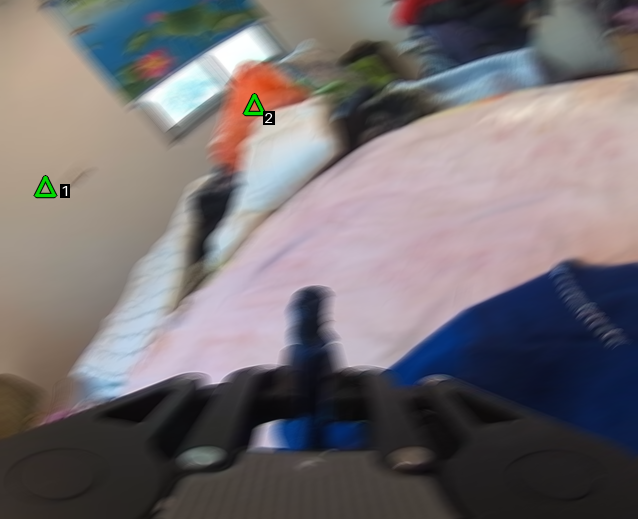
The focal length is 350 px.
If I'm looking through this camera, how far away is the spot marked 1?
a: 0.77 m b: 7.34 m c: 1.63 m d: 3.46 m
c
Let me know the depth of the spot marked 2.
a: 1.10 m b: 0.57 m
a
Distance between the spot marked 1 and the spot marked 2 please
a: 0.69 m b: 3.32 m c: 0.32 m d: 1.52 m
d
